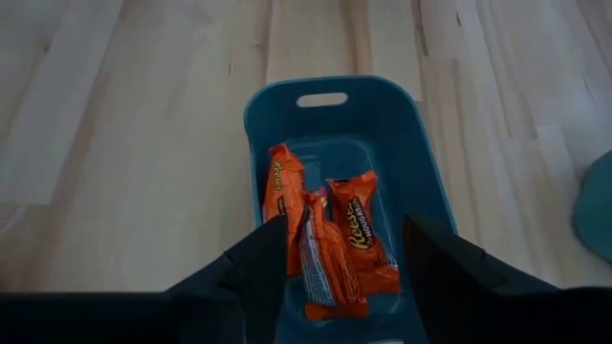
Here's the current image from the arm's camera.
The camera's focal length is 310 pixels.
Compute the distance between the fingertips and the teal bin @ (286, 105).
A) 3.0 cm B) 5.9 cm C) 11.8 cm D) 1.5 cm
Answer: C
